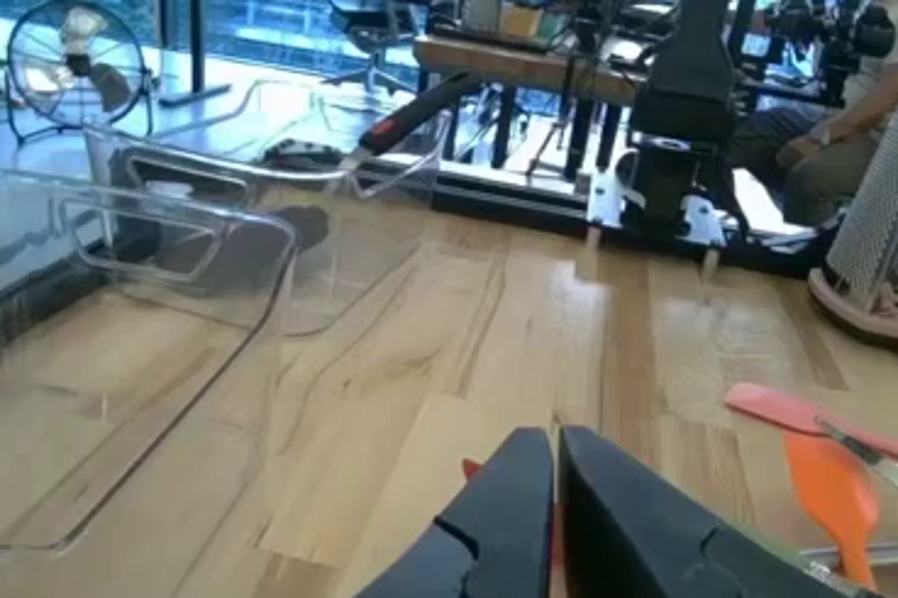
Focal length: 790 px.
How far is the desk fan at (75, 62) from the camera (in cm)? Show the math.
Actual size ≈ 66.6 cm
Edges: (6, 78), (140, 49)
Size in the image = √((140 − 6)² + (78 − 49)²) = 137 px
Distance from the camera = focal length × actual size ÷ size in the image = 790 × 66.6 ÷ 137 = 384.0 cm
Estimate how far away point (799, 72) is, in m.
2.24
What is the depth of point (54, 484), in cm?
33.5
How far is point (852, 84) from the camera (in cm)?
209.1
